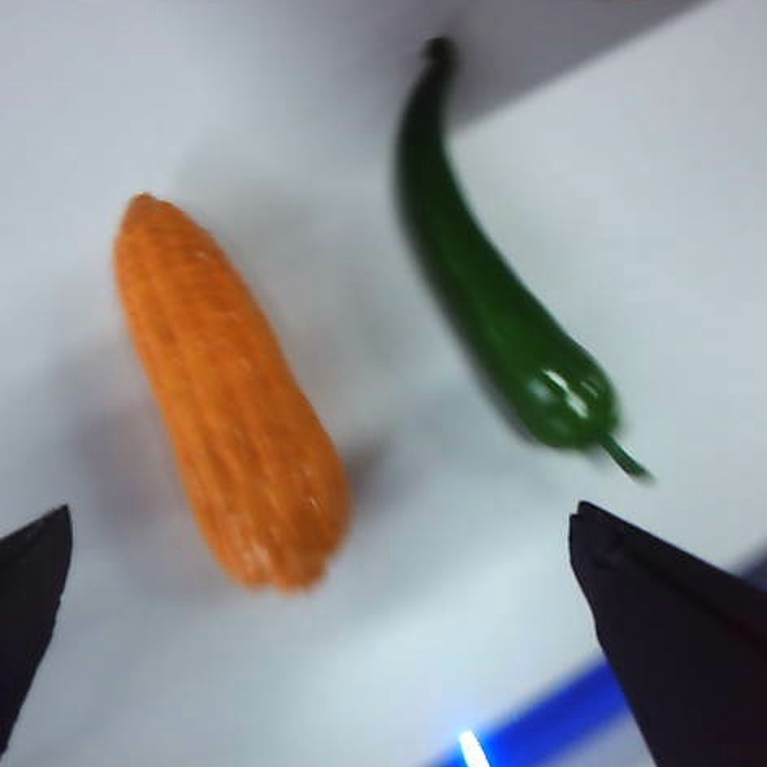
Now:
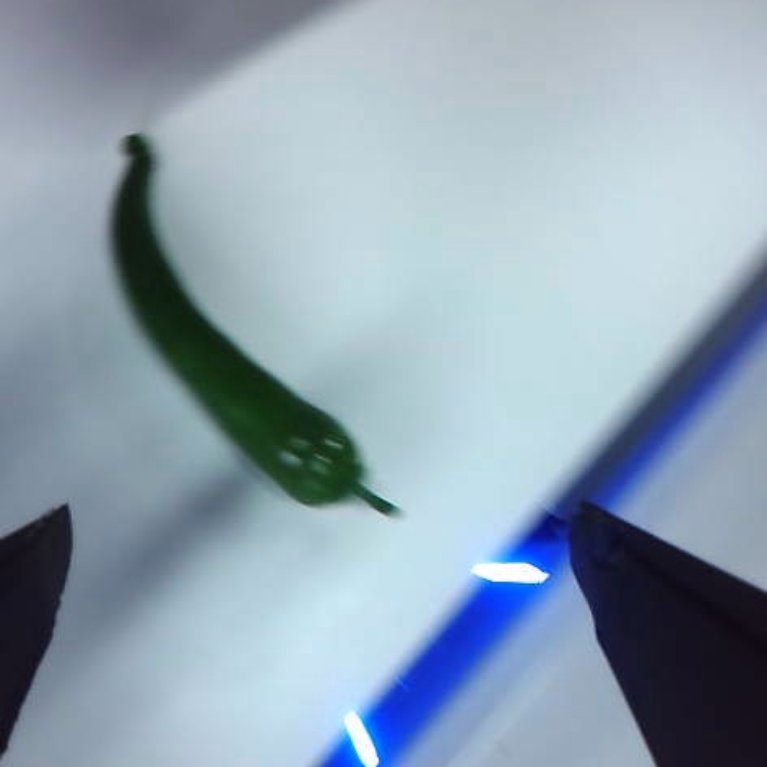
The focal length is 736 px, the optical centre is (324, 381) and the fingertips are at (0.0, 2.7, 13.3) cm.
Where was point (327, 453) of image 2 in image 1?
[582, 397]
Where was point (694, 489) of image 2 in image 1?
out of view
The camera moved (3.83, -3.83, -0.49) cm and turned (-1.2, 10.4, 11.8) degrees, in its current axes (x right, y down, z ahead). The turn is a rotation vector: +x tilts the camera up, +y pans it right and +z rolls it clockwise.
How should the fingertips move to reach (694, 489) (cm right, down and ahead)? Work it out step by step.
Same point in image 1: out of view, so can't triangulate
Depth: about 31.4 cm
Right of the camera = (x - centre x) * depth / focal length = (694 - 324) * 31.4 / 736 = 15.8 cm
Down from the camera = (y - centre y) * depth / focal length = (489 - 381) * 31.4 / 736 = 4.6 cm
From the fingertips = (right, down, depth) - fingertips = (15.8, 4.6, 31.4) - (0.0, 2.7, 13.3) = (15.8, 1.9, 18.1) cm
Would the fingertips close on that exact spot? no
